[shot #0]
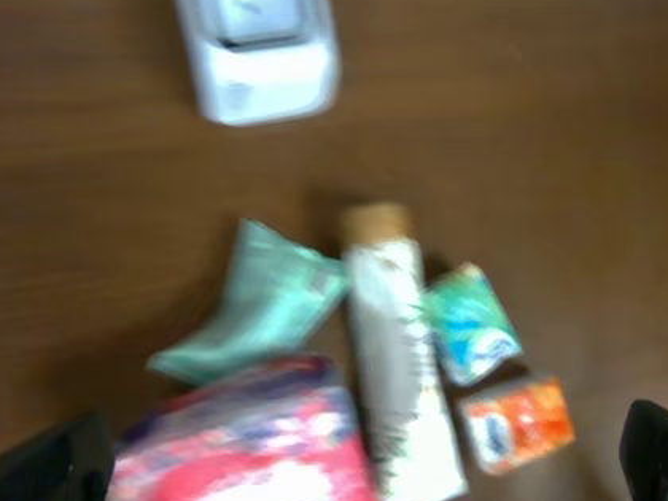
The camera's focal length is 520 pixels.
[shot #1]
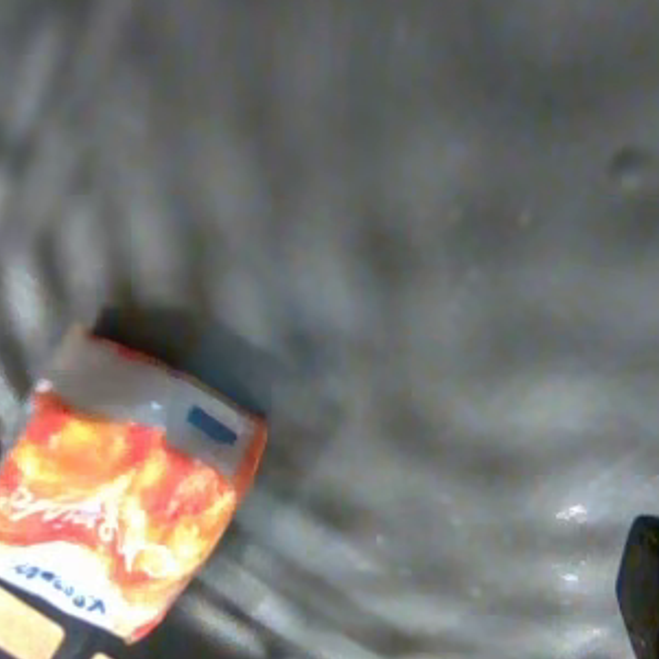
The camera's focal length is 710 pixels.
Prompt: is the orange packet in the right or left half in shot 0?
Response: right

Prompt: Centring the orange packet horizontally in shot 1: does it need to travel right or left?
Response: right

